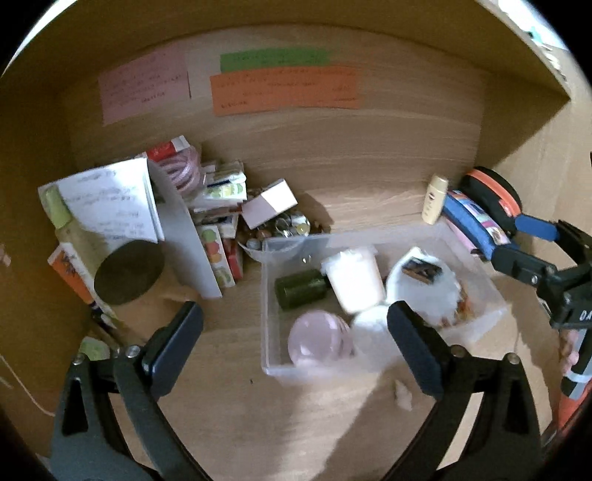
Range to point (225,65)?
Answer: 22.7 cm
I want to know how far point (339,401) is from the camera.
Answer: 18.5 cm
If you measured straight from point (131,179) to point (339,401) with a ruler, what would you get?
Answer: 27.3 cm
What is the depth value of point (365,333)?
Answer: 20.9 cm
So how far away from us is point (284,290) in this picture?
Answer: 25.2 cm
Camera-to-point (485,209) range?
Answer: 32.0 cm
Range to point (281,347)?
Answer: 23.9 cm
